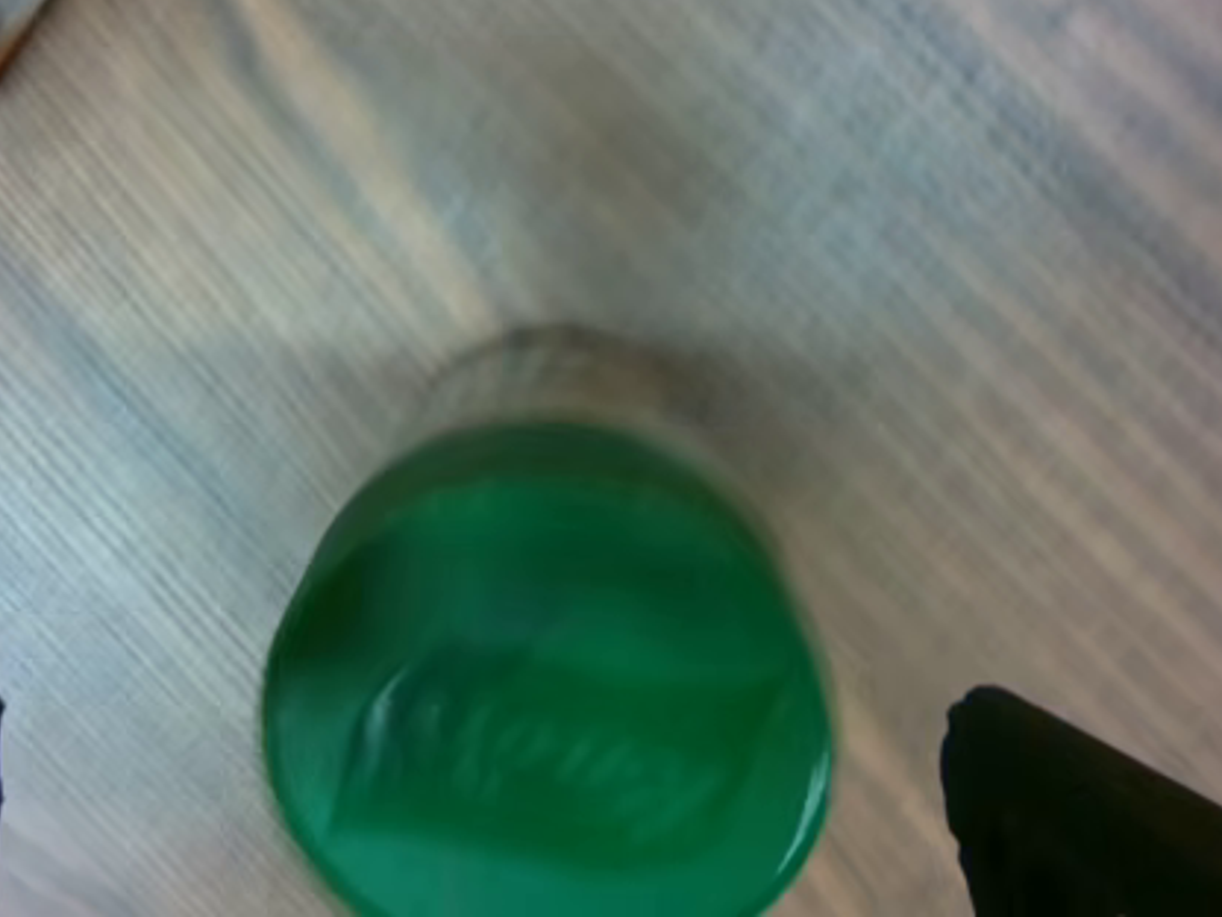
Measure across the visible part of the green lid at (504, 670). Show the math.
True size ≈ 5.9 cm
Opposite edges: (268, 670), (815, 670)
Apparent size = 815 - 268 = 547 px
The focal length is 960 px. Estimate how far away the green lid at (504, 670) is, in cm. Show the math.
Depth = focal length · true size / apparent size = 960 · 5.9 / 547 = 10.4 cm
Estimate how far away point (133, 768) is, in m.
0.207
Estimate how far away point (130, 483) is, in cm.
19.4
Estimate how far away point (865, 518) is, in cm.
18.2
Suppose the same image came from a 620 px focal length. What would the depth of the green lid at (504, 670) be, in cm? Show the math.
Depth = focal length · true size / apparent size = 620 · 5.9 / 547 = 6.7 cm
